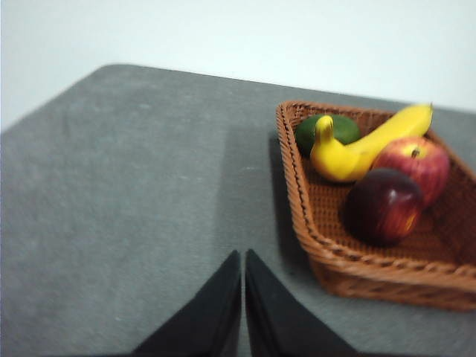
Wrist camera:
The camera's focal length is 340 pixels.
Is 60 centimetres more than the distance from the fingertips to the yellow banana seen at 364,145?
Yes
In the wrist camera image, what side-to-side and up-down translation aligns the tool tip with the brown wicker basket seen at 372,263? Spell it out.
Right: eight centimetres, down: six centimetres
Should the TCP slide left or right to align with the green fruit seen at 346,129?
Right
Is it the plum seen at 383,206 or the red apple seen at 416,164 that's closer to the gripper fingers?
The plum
